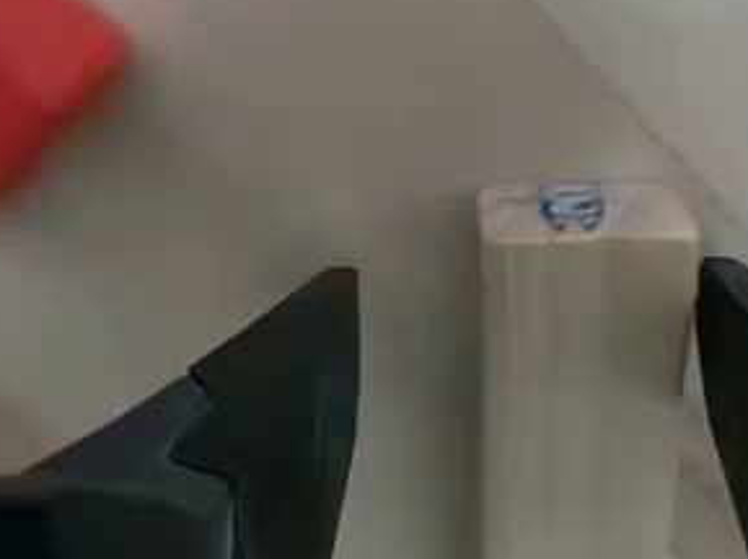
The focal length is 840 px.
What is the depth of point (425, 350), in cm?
12.5
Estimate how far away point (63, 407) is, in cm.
12.7
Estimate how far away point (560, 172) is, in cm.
11.4
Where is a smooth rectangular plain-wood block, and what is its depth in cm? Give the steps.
Location: (588, 285)
Opposite edges: (485, 404), (676, 401)
Size in pixels = √((676 - 485)² + (404 - 401)²) = 191 px
True size ≈ 2.5 cm
Distance from the camera = focal length × true size / size in pixels = 840 × 2.5 / 191 = 11.0 cm
